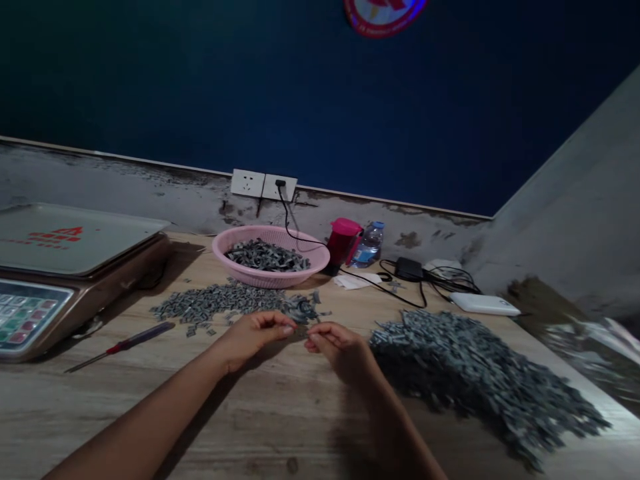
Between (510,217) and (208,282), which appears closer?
(208,282)

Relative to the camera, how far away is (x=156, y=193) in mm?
555

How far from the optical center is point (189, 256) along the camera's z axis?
527 mm

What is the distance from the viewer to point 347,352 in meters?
0.284

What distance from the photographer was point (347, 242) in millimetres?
633

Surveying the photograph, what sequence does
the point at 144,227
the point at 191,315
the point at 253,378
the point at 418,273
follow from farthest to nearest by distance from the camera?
the point at 418,273
the point at 144,227
the point at 191,315
the point at 253,378

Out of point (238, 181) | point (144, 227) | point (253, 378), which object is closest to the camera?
point (253, 378)

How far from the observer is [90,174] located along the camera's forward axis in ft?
1.649

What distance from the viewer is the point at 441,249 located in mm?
801

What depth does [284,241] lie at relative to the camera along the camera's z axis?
64.8 centimetres

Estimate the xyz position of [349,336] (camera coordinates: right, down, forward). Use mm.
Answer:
(38, 173, 294)

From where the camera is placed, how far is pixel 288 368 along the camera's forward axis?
1.054 feet

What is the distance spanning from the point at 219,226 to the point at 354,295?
48.8 centimetres

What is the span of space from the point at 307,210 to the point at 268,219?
0.429 ft

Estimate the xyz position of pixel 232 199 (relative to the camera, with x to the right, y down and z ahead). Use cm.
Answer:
(-26.0, -16.1, 59.0)

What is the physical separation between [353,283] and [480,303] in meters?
0.337

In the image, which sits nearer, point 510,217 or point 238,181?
point 238,181

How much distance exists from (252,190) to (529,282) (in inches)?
39.52

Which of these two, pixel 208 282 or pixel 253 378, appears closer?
pixel 253 378

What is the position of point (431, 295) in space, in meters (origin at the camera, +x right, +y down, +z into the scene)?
(0.307, 0.206, 0.641)

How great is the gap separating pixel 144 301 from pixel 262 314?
0.860 ft

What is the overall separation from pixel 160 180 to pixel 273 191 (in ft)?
1.052

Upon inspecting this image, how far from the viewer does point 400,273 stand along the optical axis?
68.1 cm
